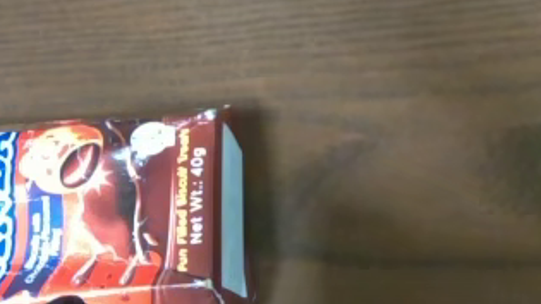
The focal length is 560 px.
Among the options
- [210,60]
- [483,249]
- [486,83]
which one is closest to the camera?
[483,249]

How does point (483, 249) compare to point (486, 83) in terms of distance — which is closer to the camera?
point (483, 249)

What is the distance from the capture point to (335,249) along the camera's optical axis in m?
0.20

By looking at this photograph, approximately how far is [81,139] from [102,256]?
3.8cm

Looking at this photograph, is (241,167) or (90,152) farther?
(241,167)

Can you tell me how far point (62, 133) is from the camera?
0.19m

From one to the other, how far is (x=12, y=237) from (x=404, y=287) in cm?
12.5

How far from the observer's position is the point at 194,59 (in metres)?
0.24

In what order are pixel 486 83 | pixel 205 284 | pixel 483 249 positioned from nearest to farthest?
pixel 205 284
pixel 483 249
pixel 486 83

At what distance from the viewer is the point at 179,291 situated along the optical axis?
16.8cm

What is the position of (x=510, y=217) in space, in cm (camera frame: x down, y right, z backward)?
(2.4, 8.9, -19.6)

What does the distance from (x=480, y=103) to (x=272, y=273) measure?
105 millimetres

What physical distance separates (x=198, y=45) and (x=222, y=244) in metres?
0.10

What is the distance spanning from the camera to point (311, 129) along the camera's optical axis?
0.22 meters

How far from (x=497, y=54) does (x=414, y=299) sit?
0.351 ft

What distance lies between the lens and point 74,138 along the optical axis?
186 millimetres

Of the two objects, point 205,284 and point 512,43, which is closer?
point 205,284

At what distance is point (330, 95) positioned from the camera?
22.6 centimetres

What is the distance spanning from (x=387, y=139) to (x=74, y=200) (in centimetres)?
11.1

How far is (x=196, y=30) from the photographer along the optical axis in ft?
0.81

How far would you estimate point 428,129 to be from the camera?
0.21 metres

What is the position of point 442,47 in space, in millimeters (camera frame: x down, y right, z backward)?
(-44, 73, -226)

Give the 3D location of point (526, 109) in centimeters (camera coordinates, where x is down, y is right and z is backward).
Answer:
(-1.7, 10.3, -21.0)
